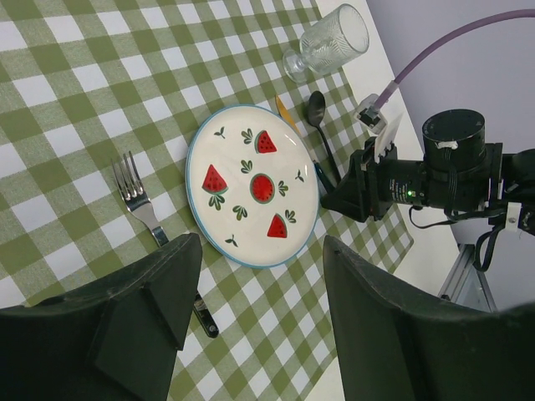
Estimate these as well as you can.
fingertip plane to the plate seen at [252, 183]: 20 centimetres
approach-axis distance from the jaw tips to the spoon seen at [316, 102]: 36 centimetres
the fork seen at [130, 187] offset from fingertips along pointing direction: 13 centimetres
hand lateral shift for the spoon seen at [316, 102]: 7 centimetres right
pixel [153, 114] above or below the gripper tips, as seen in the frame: Above
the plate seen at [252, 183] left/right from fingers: 2 centimetres left
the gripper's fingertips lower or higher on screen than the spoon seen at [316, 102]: Lower
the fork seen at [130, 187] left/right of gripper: Left
